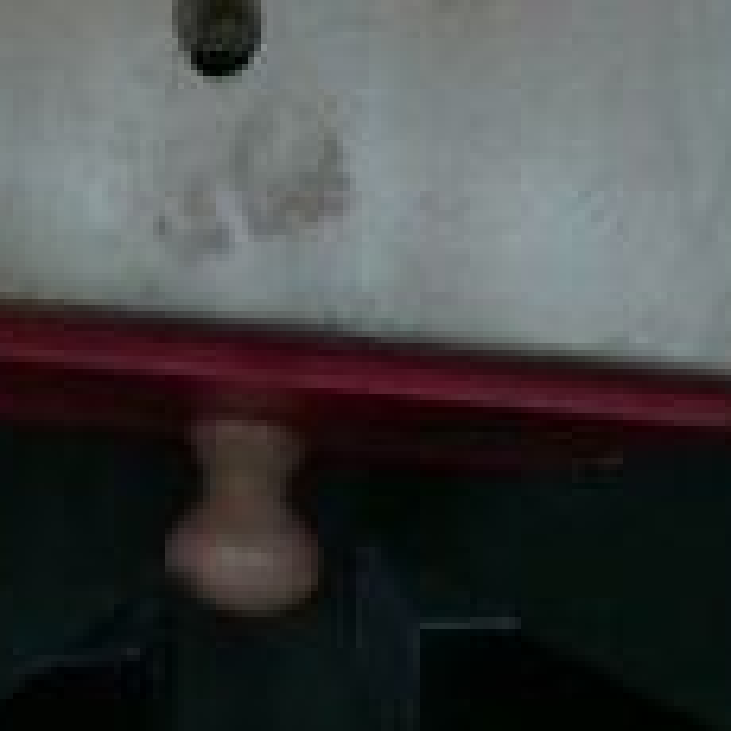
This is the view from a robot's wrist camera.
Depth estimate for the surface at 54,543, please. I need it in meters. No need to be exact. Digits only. 0.20
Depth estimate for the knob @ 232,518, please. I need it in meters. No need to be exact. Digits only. 0.15
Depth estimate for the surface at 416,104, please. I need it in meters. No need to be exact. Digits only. 0.11
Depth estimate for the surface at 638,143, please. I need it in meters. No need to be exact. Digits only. 0.11
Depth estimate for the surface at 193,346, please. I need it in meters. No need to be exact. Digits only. 0.11
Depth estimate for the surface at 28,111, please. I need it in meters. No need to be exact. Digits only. 0.10
